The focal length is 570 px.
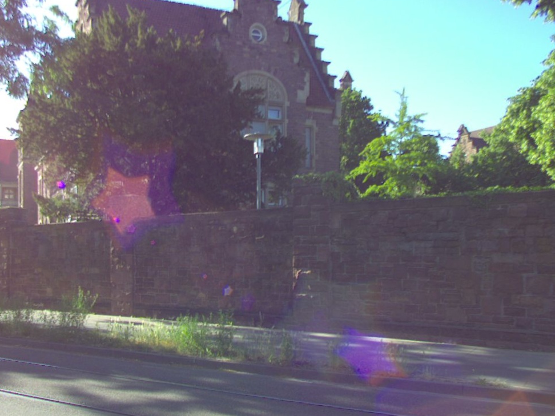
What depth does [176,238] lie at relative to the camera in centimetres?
1233

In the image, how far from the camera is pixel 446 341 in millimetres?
9514

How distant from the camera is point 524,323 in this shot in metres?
9.13

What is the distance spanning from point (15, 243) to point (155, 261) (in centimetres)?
522

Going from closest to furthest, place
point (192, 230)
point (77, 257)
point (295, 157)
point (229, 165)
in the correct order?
point (192, 230) < point (77, 257) < point (229, 165) < point (295, 157)

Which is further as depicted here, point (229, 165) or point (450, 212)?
point (229, 165)

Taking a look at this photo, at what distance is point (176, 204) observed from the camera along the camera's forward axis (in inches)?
774

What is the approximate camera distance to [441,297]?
9.68 m

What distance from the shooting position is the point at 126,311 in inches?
500

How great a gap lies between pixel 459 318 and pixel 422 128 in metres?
42.1

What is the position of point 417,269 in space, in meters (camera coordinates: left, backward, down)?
(-2.24, -9.90, 1.00)

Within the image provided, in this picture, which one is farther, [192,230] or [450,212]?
[192,230]

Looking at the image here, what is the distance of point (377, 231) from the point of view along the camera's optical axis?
10.3m

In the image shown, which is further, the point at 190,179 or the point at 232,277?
the point at 190,179

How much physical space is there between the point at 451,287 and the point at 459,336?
742 mm

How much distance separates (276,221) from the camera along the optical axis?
36.7 ft

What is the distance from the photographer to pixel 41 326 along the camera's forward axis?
1016cm

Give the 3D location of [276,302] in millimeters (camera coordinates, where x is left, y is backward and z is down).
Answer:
(50, -11042, 1755)

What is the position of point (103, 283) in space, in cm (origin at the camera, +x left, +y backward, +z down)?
(421, -1328, 176)

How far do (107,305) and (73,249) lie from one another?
5.99 feet

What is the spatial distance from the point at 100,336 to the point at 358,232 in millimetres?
4859

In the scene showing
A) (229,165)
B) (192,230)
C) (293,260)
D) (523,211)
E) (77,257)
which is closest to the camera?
(523,211)

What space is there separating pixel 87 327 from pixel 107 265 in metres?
3.70
